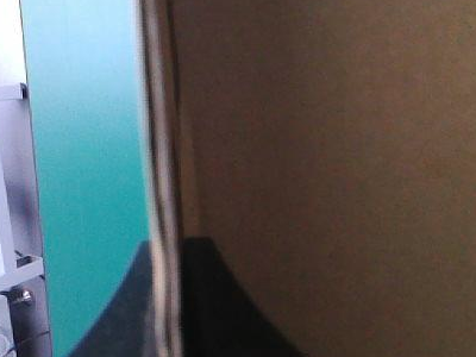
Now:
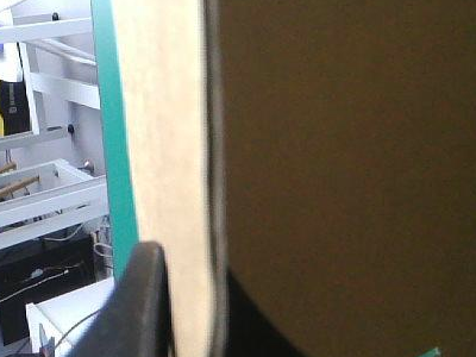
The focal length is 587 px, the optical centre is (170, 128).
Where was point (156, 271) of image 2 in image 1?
on the gripper
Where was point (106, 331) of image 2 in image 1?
on the gripper
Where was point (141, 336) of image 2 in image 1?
on the gripper
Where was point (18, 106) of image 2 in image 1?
out of view
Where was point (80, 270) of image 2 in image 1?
out of view
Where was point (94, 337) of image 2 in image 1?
on the gripper
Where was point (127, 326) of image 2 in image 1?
on the gripper
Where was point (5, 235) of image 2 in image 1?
out of view
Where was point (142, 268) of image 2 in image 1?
on the gripper
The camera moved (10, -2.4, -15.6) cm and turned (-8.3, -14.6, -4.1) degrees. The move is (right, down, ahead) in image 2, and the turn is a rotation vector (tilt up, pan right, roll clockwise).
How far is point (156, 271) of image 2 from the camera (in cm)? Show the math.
In image 1: it moves with the camera, so can't triangulate
Estimated depth: about 10.1 cm
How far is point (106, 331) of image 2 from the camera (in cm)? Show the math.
In image 1: it moves with the camera, so can't triangulate
Estimated depth: about 8.4 cm
